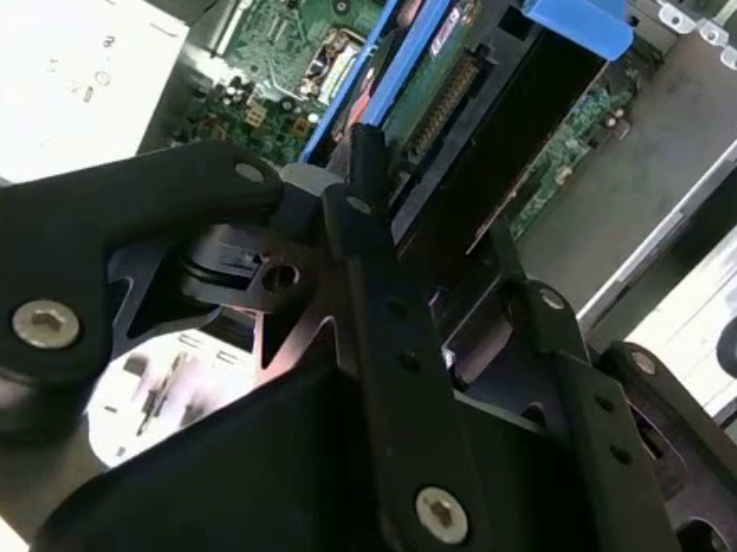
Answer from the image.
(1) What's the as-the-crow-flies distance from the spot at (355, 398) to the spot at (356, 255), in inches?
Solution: approx 1.1 inches
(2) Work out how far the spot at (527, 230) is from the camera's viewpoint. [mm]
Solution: The spot at (527, 230) sits about 486 millimetres away.
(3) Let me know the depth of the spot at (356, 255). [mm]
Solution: That's 99 millimetres.
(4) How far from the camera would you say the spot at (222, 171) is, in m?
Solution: Its depth is about 0.106 metres.
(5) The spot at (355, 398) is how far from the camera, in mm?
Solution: The camera is 79 millimetres from the spot at (355, 398).
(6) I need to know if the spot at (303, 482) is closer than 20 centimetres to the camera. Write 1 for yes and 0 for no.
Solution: 1
